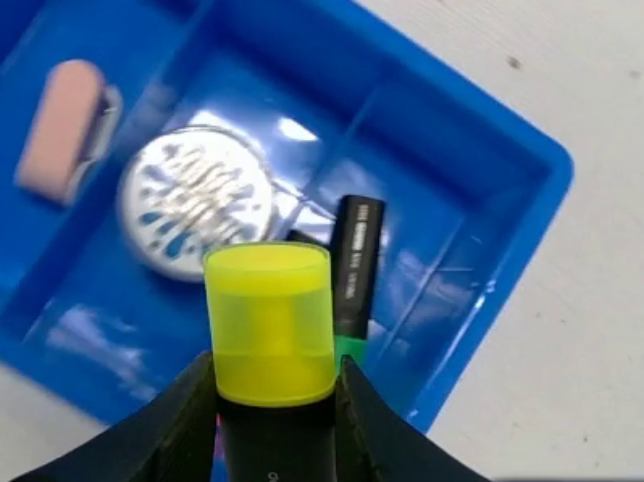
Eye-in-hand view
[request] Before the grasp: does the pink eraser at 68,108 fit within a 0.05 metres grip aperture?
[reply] Yes
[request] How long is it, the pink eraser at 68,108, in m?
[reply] 0.062 metres
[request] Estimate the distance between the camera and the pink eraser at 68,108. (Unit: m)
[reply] 0.281 metres
